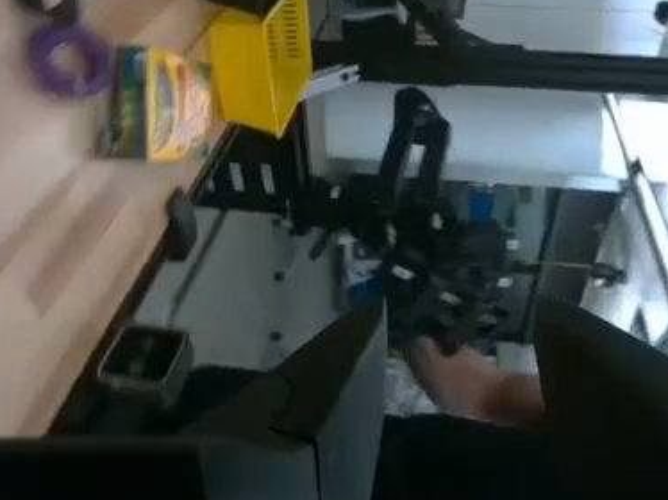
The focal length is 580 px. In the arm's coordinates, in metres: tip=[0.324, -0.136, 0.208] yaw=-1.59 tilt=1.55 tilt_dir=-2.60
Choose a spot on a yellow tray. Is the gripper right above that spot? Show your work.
Yellow tray: pixel (265, 49)
Going straight down, the gripper lands: left of the picture
Error right in the picture ≈ 0.234 m
Error up in the picture ≈ -0.340 m
Picture right, in the arm's axes = (cos(yaw), sin(yaw)) = (cos(-1.59), sin(-1.59)) = (-0.019, -1.000)
Picture up, in the arm's axes = (-sin(yaw), cos(yaw)) = (1.000, -0.019)
Move = error right × picture right + error up × picture up = 0.234 × (-0.019, -1.000) + (-0.340) × (1.000, -0.019) = (-0.344, -0.228) m
New position = tip + move = (0.324, -0.136) + (-0.344, -0.228) = (-0.020, -0.364) m
Distance to move = √((-0.344)² + (-0.228)²) = 0.413 m
Lined up (within 0.02 m)? 0.413 ≥ 0.02, so no
